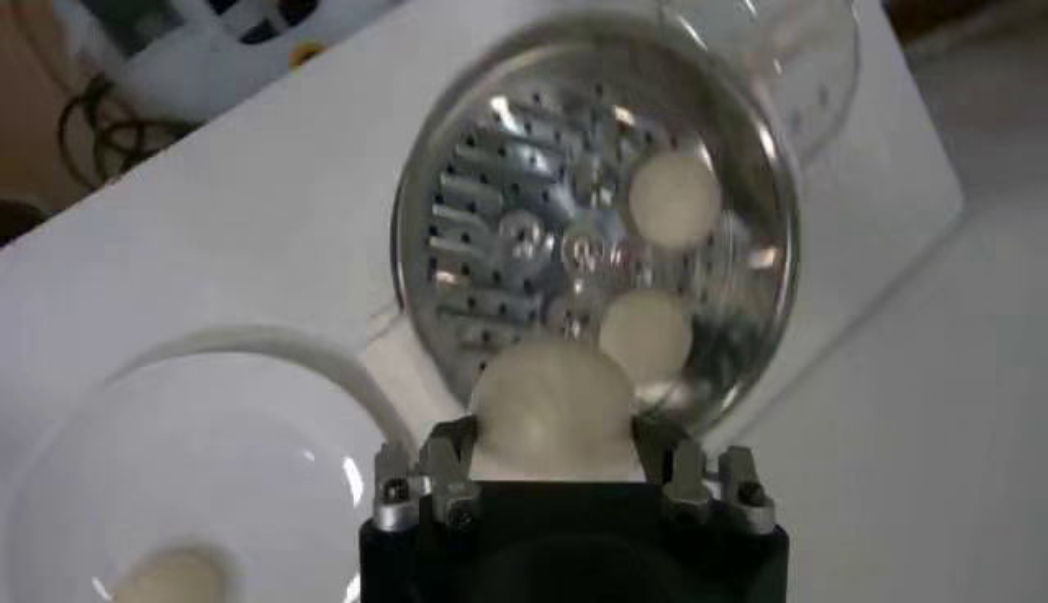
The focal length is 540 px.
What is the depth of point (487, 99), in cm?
39.2
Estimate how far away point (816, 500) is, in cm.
52.5
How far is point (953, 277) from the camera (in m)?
0.681
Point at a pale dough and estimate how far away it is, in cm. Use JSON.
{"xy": [675, 189], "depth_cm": 40.3}
